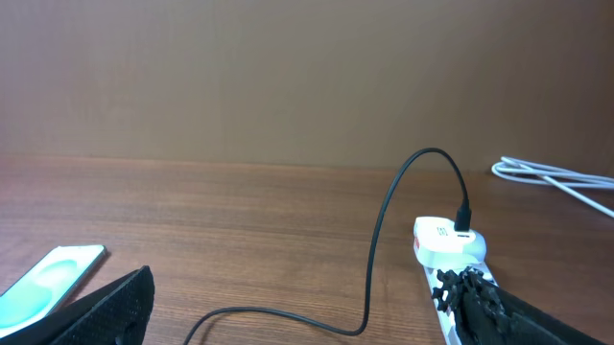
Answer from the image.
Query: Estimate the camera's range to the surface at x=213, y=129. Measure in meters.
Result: 0.63 m.
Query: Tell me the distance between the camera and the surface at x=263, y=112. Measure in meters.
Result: Approximately 0.60 m.
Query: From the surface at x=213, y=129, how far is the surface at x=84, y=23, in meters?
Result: Estimated: 0.30 m.
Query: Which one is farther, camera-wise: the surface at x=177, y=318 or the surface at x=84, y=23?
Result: The surface at x=84, y=23 is further away.
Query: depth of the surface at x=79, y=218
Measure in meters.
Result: Approximately 0.46 m.
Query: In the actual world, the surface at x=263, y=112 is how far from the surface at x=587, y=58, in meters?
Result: Somewhere around 0.55 m.
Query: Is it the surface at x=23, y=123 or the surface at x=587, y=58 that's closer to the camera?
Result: Going with the surface at x=587, y=58.
